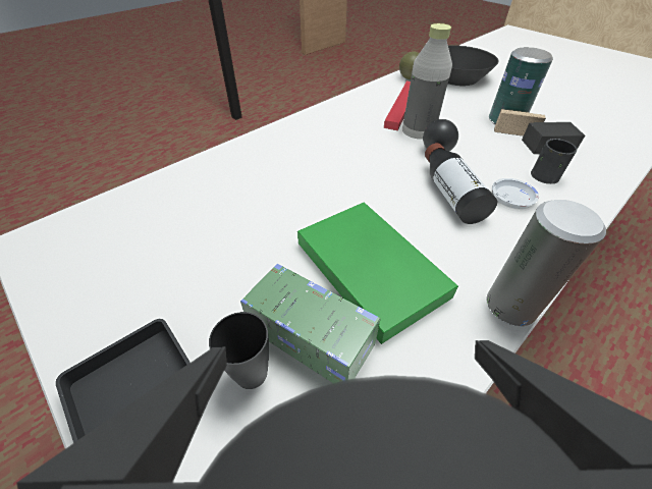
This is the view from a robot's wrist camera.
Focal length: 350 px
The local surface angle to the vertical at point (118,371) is 90 deg.
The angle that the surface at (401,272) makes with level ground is 0 deg.
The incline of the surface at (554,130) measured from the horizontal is 1 deg.
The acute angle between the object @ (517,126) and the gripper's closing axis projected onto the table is 17 deg.
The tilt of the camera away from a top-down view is 43 deg.
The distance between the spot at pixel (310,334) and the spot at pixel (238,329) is 6cm.
